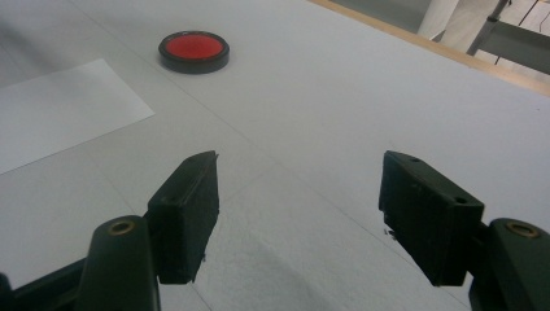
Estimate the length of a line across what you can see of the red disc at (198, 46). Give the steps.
Physical span ≈ 5.4 cm
Edges: (166, 46), (222, 46)
Apparent span = 222 - 166 = 56 px
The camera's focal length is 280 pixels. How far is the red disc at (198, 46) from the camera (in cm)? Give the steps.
Distance from the camera = focal length × physical span / apparent span = 280 × 5.4 / 56 = 27.0 cm
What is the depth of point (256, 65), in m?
0.29
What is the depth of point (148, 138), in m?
0.20
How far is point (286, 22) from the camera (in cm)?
37.8
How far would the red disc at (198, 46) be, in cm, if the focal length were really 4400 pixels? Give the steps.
Distance from the camera = focal length × physical span / apparent span = 4400 × 5.4 / 56 = 424.3 cm
